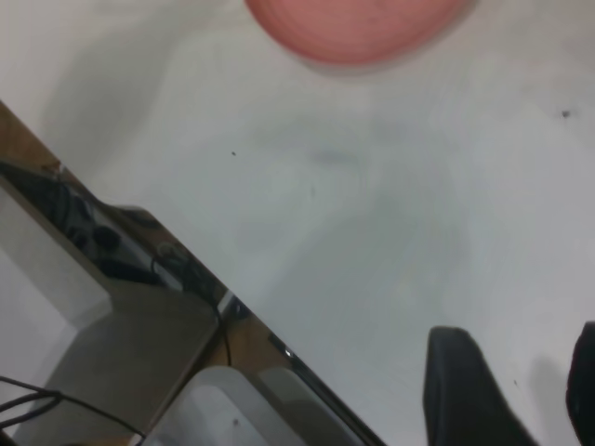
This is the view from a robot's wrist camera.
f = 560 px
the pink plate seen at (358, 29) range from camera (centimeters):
44.8
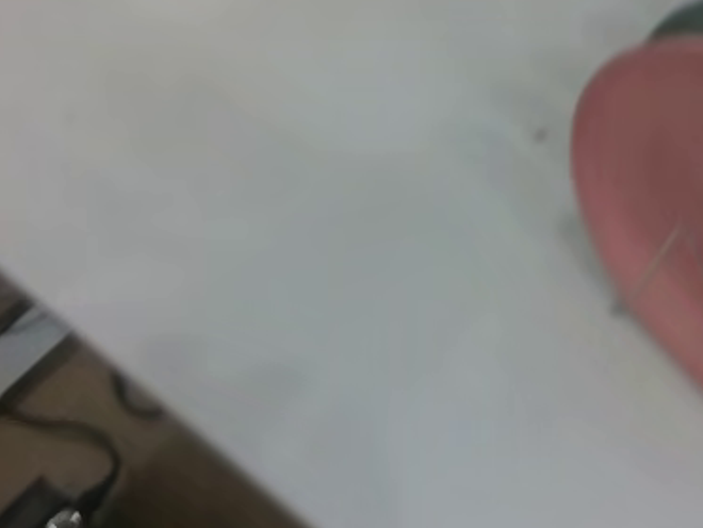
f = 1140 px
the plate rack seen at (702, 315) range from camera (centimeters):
52.5
